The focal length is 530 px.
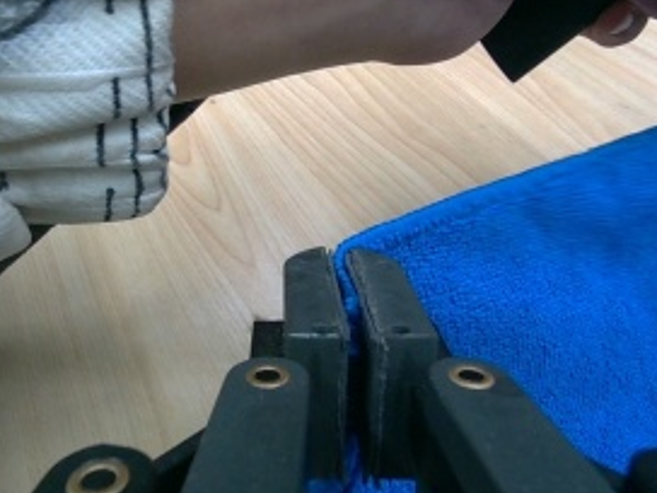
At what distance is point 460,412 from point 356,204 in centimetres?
20.6

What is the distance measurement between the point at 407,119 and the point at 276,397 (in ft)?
0.896

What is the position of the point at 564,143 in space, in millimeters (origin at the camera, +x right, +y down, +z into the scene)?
(134, -59, 311)

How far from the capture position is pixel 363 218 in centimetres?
25.9

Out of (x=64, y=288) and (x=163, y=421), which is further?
(x=64, y=288)

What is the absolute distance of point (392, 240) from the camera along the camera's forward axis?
13.0cm

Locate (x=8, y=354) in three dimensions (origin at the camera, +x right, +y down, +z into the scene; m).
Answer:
(-0.126, 0.042, 0.197)

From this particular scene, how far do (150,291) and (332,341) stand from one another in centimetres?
16.3

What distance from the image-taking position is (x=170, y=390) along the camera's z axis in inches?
7.59

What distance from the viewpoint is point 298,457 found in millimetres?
55

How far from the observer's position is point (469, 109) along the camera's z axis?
0.327 m

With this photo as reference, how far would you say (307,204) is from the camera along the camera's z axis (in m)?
0.264

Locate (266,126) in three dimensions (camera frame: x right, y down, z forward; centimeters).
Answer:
(-3.6, -6.9, 30.3)

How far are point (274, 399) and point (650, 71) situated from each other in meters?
0.406

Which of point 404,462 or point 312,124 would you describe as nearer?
point 404,462

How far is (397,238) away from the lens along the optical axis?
13.1cm

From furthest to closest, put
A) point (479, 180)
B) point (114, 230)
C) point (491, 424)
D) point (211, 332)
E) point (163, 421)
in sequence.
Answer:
point (479, 180) → point (114, 230) → point (211, 332) → point (163, 421) → point (491, 424)

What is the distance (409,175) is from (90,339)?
0.577 ft

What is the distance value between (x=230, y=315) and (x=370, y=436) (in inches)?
5.71

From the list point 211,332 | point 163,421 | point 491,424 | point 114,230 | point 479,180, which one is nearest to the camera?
point 491,424

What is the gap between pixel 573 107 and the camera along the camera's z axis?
0.337 meters

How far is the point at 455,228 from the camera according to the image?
5.44 inches

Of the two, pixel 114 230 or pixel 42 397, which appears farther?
pixel 114 230
